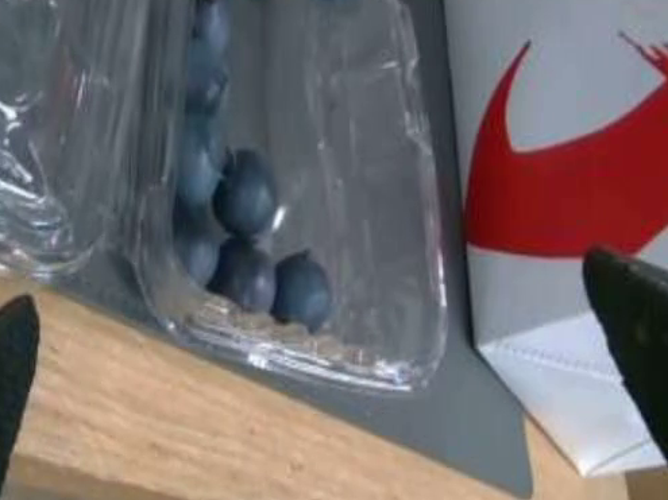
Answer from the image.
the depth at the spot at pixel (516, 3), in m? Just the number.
0.41

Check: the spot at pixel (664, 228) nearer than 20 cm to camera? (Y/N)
N

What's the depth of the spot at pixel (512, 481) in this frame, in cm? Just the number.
36

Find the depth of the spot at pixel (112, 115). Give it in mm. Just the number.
164

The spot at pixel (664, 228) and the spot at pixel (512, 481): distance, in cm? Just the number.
12

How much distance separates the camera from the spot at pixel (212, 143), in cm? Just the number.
18

